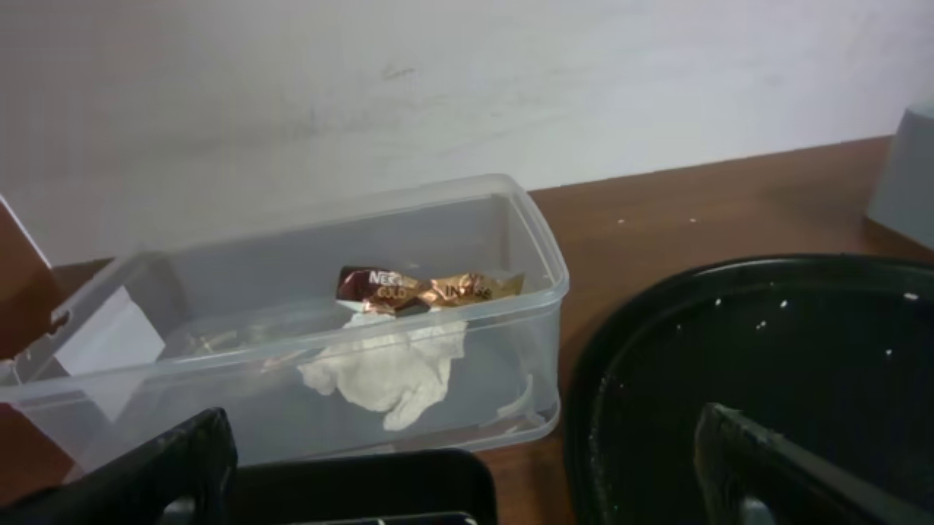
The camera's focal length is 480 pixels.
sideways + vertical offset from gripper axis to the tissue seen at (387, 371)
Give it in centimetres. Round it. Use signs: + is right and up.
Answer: [-4, -10]
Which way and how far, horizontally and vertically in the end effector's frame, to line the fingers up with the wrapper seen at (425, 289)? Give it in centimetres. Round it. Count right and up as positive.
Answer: [-4, -12]
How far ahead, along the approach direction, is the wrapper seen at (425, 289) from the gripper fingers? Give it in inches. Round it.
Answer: 11
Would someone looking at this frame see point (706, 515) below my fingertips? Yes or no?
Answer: Yes.
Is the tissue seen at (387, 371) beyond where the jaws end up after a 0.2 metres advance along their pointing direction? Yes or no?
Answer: No.
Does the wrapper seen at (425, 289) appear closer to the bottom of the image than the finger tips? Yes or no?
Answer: No.
